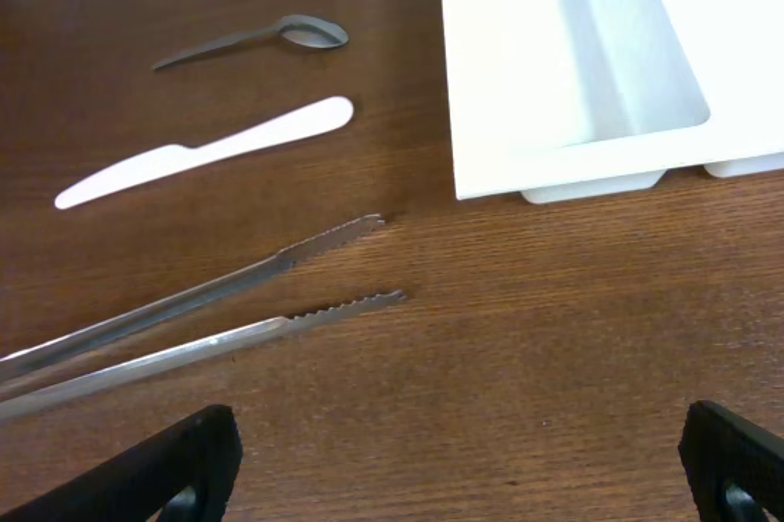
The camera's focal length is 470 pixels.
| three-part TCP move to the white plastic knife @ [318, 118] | left 79 millimetres, then up 30 millimetres, then forward 193 millimetres |
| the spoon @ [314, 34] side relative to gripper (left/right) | left |
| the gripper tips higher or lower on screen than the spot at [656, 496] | higher |
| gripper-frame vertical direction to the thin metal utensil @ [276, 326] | down |
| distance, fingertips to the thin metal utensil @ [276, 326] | 134 millimetres |
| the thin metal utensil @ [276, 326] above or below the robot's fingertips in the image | above |
